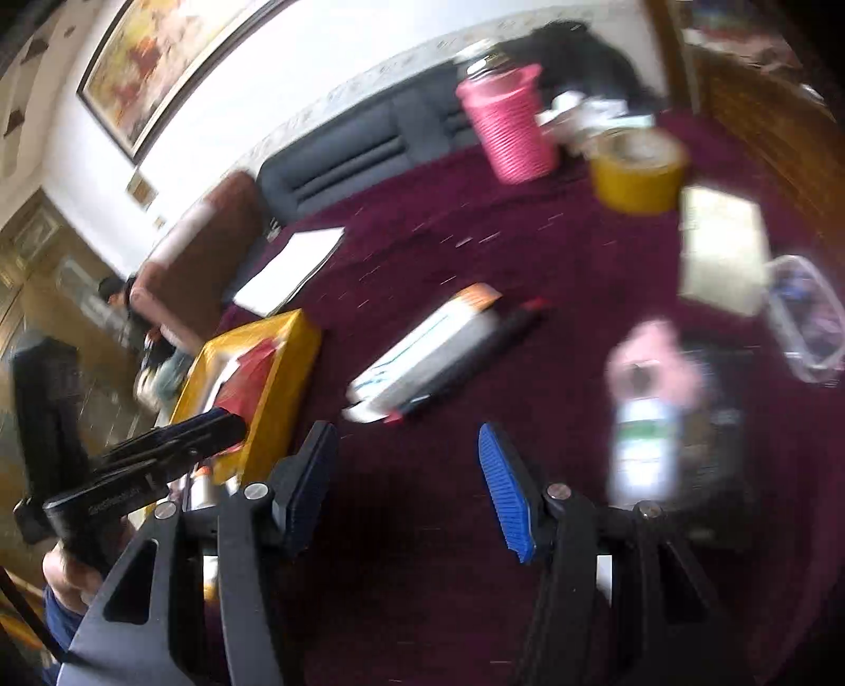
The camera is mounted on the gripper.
Operator: Compute the real length of the carton located at (423,359). In m, please. A rough figure will do.
Robot: 0.17
Operator: How far does the tray located at (285,370) lie from the point of view of this shot? In m, please. A rough figure will do.
Robot: 0.30
Operator: What's nearer the camera in this picture, the carton located at (423,359) or the pink knitted-sleeve bottle located at (507,127)?
Robot: carton
